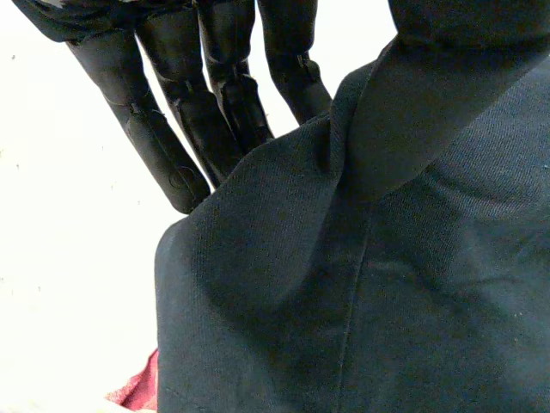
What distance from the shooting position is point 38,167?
21.03 inches

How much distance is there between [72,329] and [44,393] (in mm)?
119

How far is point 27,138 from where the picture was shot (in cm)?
52.3

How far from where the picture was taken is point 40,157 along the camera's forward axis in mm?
534

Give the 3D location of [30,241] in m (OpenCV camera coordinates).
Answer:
(-0.399, 0.052, 0.544)

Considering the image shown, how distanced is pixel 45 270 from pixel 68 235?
69 millimetres

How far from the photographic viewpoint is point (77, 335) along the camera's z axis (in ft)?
1.955

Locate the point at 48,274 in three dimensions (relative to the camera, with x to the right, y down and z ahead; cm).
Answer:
(-38.2, 11.0, 56.3)

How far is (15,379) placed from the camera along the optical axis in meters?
0.565

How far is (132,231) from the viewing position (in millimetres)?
612

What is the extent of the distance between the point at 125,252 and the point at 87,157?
0.178 metres

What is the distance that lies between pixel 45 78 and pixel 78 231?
0.249 metres

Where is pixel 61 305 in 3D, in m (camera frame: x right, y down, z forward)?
(-0.371, 0.167, 0.578)

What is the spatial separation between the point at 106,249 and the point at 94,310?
0.367ft

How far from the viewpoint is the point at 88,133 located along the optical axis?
557 mm

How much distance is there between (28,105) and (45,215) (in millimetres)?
174

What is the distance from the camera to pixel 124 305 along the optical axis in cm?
62.3

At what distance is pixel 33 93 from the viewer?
1.705 feet
